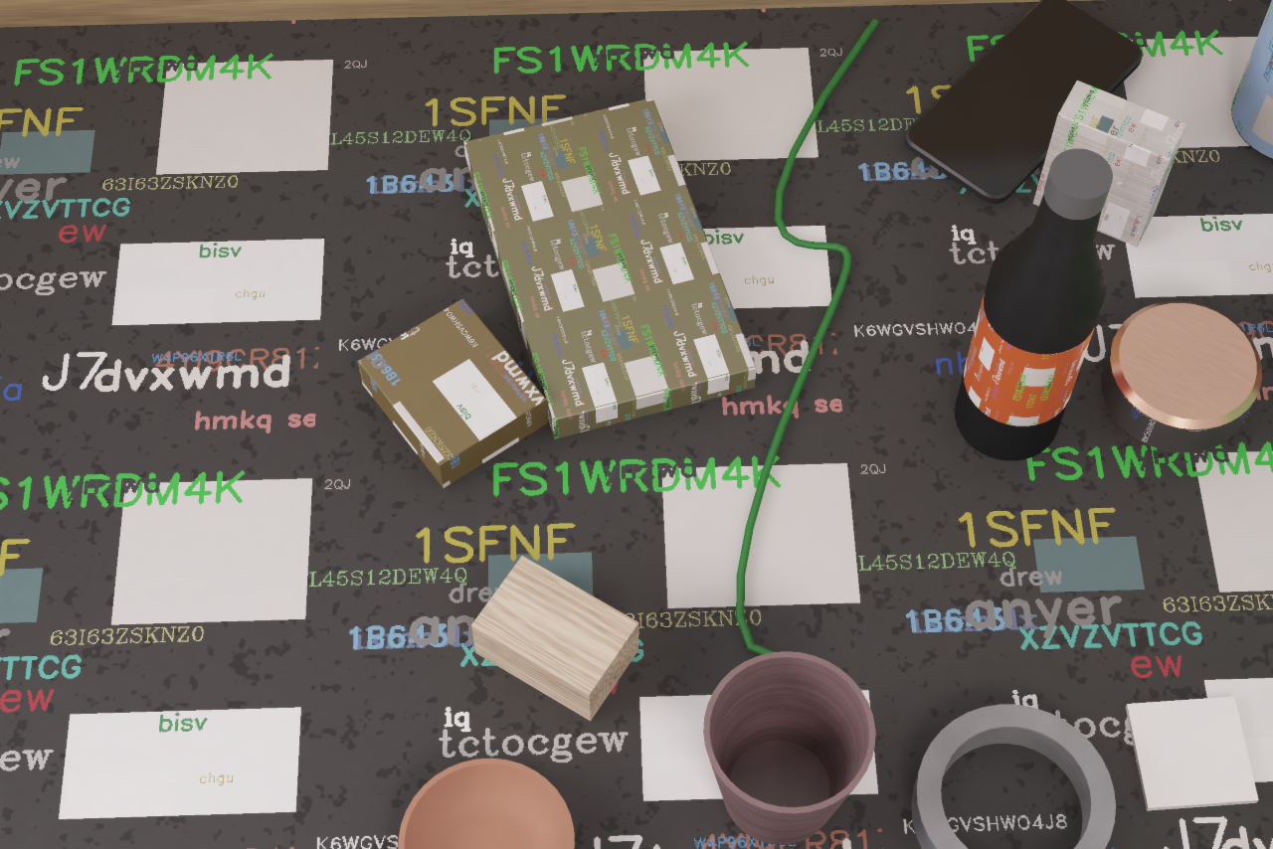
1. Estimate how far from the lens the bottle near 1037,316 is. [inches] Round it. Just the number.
42
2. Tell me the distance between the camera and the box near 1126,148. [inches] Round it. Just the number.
47
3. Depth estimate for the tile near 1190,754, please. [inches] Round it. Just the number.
43
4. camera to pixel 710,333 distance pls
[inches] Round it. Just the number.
47
